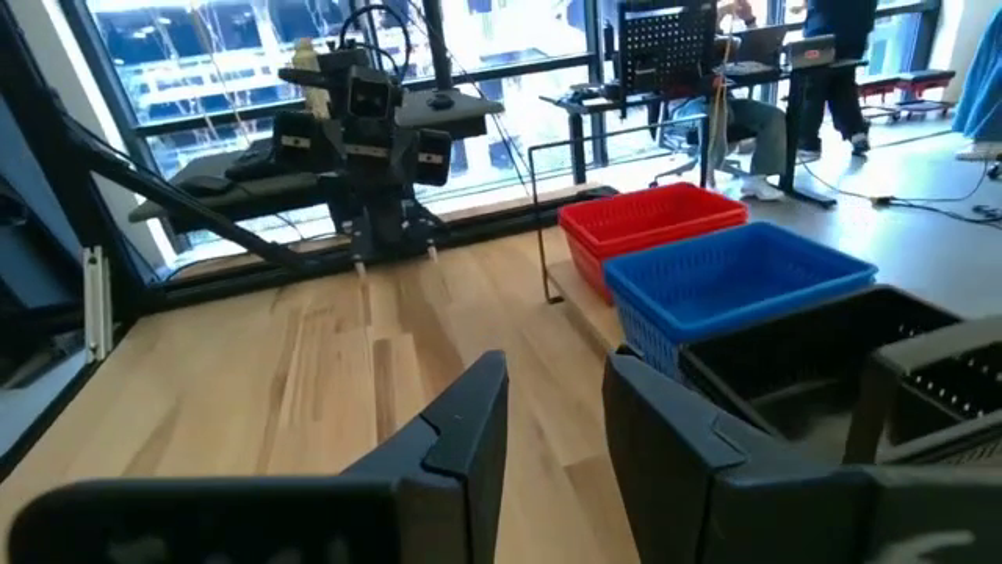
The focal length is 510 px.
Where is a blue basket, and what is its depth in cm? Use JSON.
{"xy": [717, 281], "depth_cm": 43.6}
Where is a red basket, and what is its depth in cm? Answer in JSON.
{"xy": [669, 206], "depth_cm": 55.9}
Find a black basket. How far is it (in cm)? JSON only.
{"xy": [777, 370], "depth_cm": 32.2}
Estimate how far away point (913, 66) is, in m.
4.256
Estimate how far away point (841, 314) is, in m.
0.326
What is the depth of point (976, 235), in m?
2.501
